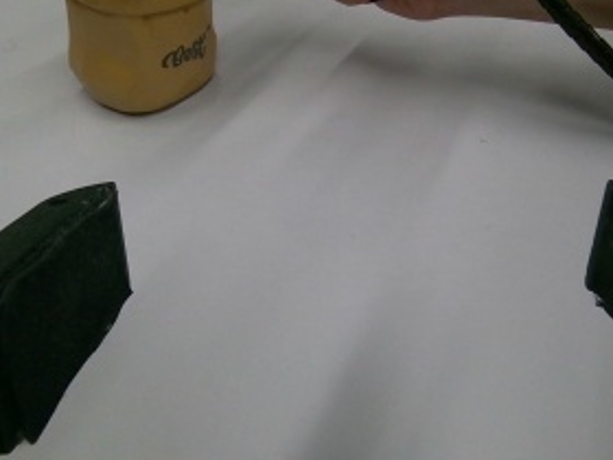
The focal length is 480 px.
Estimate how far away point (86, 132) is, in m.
0.256
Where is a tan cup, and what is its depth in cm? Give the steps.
Location: (141, 29)
Endpoints: (68, 26), (211, 21)
Apparent size = √((211 − 68)² + (26 − 21)²) = 143 px
Physical size ≈ 7.3 cm
Depth = focal length × physical size ÷ apparent size = 480 × 7.3 ÷ 143 = 24.5 cm
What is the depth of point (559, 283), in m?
0.222
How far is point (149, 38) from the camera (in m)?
0.241
